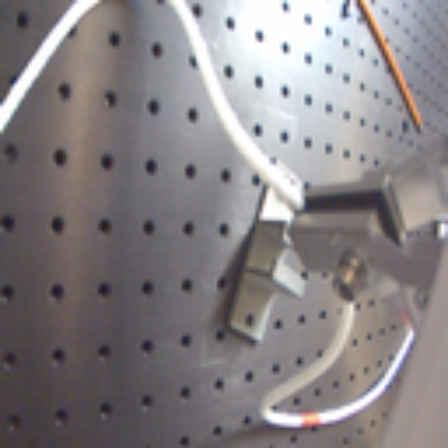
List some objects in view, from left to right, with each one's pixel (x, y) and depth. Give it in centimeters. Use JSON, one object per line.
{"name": "white cable", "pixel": [50, 43], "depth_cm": 15.4}
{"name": "metal bracket", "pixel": [267, 271], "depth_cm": 21.6}
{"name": "white cable", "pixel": [383, 386], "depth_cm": 35.3}

